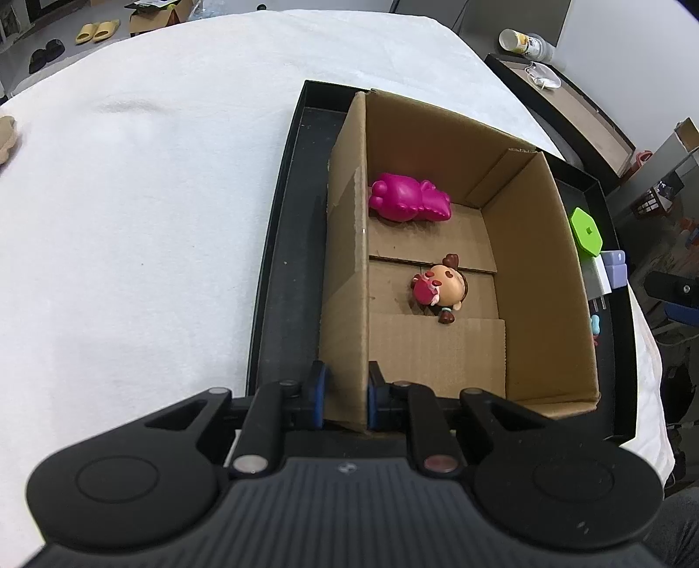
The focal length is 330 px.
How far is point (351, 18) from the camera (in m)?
0.41
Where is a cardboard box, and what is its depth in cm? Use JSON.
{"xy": [538, 280], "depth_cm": 20.6}
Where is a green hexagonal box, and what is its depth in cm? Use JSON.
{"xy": [586, 230], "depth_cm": 27.4}
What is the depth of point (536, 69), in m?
0.56
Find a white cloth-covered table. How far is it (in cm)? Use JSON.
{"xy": [131, 219], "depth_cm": 22.1}
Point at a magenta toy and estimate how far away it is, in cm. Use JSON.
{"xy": [409, 199], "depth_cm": 22.7}
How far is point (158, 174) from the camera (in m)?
0.24
